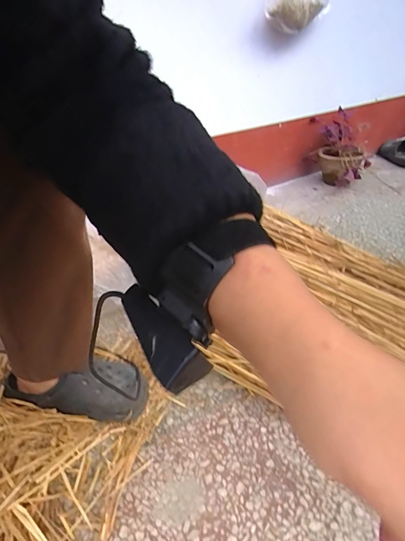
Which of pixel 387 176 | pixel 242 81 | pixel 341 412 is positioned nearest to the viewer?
pixel 341 412

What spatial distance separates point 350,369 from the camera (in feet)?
0.440

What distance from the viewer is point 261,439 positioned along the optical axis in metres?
0.519

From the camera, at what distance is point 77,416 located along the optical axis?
0.549 meters

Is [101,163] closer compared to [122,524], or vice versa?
[101,163]

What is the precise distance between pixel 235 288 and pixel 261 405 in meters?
0.471

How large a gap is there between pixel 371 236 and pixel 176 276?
3.319ft

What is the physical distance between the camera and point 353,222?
1092 mm

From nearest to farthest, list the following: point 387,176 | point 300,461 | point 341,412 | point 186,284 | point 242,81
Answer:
point 341,412
point 186,284
point 300,461
point 242,81
point 387,176

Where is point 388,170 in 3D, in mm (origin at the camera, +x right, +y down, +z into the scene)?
(906, -486, 1579)

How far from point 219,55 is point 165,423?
1.141 metres

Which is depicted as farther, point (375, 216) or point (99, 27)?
point (375, 216)

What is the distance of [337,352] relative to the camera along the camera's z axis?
13.9 centimetres

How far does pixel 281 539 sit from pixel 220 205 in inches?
18.02

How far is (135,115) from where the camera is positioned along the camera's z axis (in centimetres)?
19.2

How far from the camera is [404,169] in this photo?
1.589 metres

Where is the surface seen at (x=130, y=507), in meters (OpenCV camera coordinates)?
(-0.100, 0.332, 0.454)

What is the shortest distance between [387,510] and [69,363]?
0.496 metres

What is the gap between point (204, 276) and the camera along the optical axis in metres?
0.172

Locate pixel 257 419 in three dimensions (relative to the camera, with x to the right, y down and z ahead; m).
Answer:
(0.093, 0.251, 0.547)

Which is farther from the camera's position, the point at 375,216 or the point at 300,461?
the point at 375,216

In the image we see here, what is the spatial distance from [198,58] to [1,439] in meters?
1.262

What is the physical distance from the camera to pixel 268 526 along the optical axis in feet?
1.393
